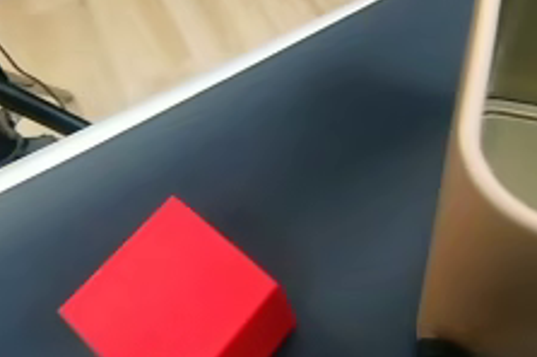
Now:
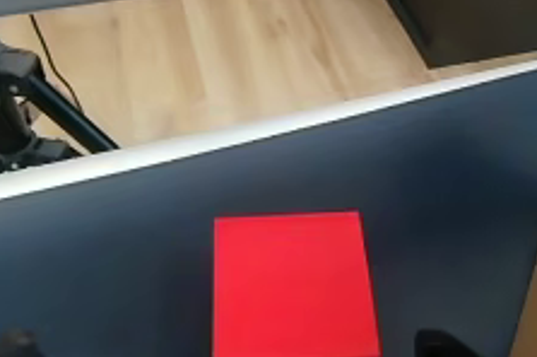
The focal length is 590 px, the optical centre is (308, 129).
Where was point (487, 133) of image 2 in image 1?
[386, 57]
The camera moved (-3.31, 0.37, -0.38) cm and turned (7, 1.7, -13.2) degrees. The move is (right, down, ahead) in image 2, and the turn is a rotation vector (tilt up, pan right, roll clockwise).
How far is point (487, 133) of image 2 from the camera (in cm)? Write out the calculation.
Same point in image 1: (386, 57)
Lens distortion: small
Corrected for the turn = (386, 57) rotated by (-7, -1.7, 13.2) degrees = (374, 146)
Shift in x = 374 − 487 = -113 px
Pixels from centre = 374 − 308 = 66 px
Depth = (focal length × move right − pixels from centre × move ahead) ÷ shift = (590 × (-3.31) − 66 × (-0.38)) ÷ (-113) = (-1952.9 − (-25.08)) ÷ (-113) = -1927.82 ÷ (-113) = 17.1 cm
